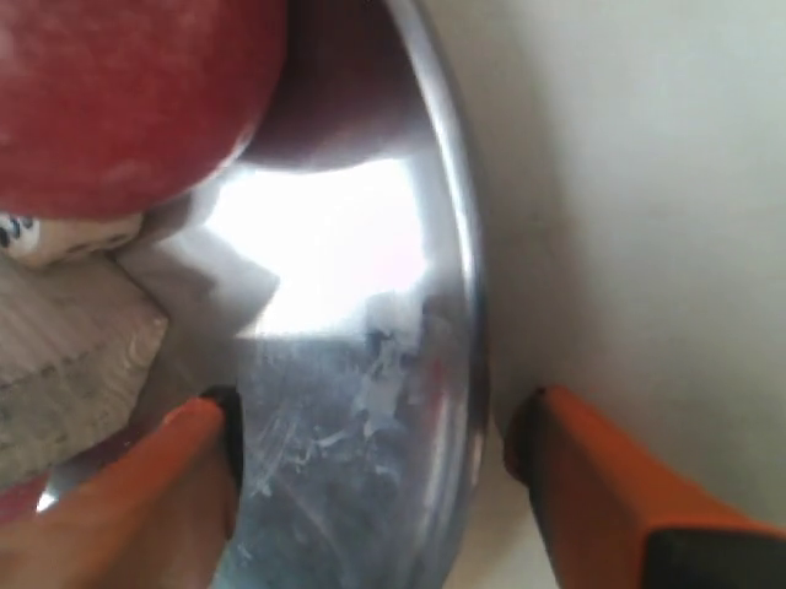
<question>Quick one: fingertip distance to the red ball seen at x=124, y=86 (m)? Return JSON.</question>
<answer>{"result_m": 0.077}</answer>
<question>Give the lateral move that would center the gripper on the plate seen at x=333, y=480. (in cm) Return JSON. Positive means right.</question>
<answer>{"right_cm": -1.4}</answer>
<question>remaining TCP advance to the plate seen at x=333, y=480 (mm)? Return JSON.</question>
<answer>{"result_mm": 27}</answer>
